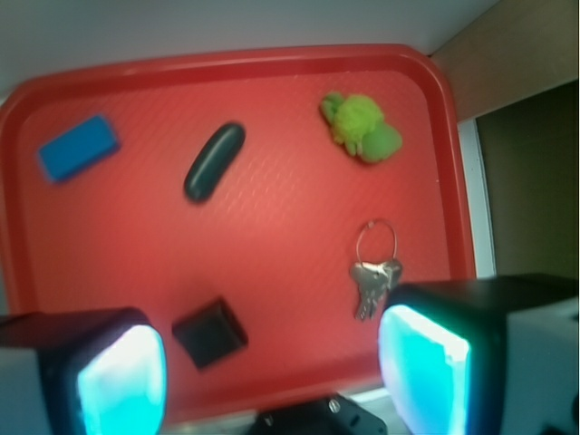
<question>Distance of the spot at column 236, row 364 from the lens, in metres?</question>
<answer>0.249 m</answer>
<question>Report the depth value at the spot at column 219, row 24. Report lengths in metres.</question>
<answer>0.212 m</answer>
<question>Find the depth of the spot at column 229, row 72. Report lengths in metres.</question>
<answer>0.247 m</answer>
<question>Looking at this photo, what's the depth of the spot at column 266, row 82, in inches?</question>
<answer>10.1 in</answer>
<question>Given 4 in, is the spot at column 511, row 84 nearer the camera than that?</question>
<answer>No</answer>
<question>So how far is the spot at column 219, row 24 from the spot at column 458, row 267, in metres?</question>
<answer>0.289 m</answer>
